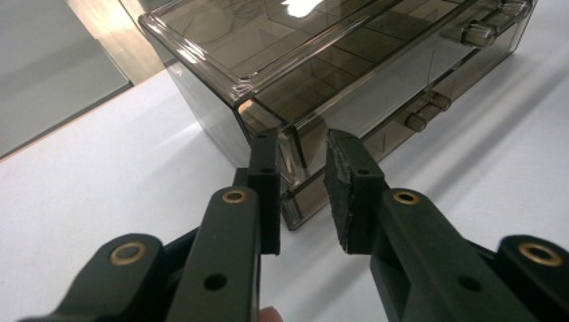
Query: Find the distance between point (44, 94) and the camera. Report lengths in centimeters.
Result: 120 cm
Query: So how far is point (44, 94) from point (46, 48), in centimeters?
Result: 18 cm
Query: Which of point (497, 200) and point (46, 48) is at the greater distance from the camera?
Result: point (46, 48)
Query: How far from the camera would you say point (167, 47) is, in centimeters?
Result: 14 cm
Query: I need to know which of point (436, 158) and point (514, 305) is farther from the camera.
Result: point (436, 158)
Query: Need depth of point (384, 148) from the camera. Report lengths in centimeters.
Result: 19 cm
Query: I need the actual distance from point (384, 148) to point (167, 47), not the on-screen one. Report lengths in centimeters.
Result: 14 cm
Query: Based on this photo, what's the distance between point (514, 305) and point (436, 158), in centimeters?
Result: 16 cm
